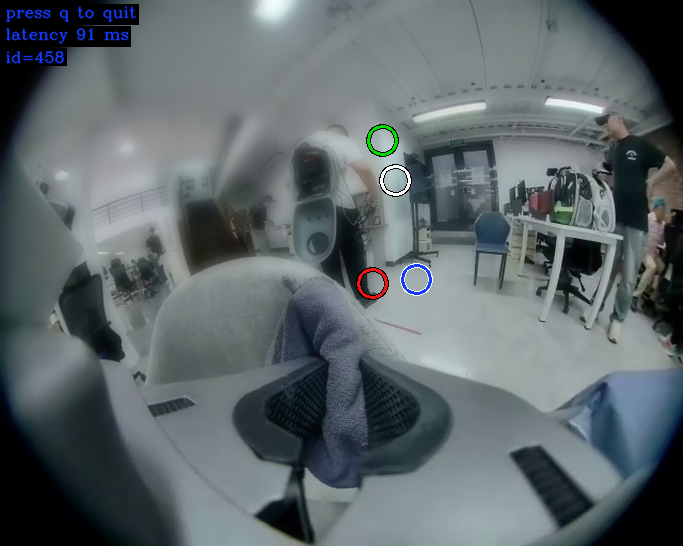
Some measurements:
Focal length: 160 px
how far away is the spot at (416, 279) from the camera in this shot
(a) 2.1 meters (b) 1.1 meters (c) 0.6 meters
(a)
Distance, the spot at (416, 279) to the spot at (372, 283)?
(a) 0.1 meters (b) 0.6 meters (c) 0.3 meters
(b)
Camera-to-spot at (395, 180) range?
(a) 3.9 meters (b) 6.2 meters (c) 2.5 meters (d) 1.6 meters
(c)
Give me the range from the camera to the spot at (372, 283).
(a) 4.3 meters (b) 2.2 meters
(b)
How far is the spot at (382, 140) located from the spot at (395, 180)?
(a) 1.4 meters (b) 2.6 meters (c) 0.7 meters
(c)
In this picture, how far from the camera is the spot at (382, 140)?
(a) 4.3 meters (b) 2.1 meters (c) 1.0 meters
(b)
